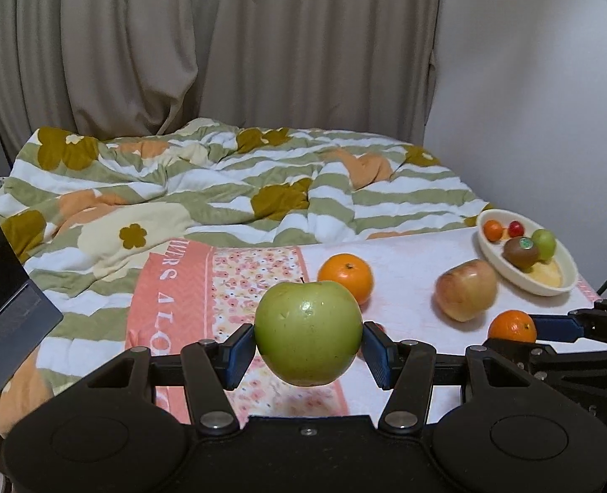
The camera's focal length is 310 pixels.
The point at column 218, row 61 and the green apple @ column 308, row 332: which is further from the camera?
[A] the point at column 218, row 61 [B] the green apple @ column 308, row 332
[A] the point at column 218, row 61
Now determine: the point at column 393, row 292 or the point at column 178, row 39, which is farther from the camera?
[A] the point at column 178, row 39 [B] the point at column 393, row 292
[A] the point at column 178, row 39
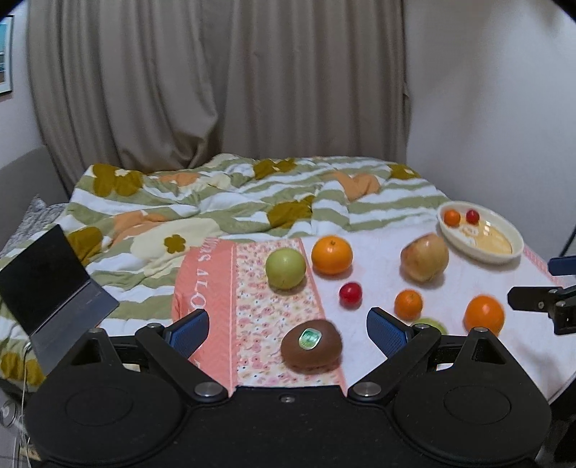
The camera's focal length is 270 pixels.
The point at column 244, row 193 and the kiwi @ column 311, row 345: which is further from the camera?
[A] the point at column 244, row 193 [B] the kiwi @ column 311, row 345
[A] the point at column 244, row 193
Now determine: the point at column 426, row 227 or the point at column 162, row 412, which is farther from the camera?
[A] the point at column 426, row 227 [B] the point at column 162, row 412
[A] the point at column 426, row 227
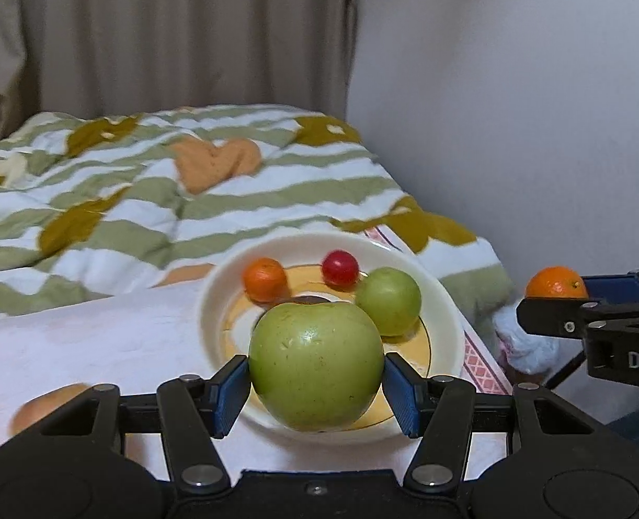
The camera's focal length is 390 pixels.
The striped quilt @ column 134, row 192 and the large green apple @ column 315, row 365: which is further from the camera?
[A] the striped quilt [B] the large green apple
[A] the striped quilt
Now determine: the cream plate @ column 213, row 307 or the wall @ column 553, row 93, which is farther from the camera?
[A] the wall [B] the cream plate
[A] the wall
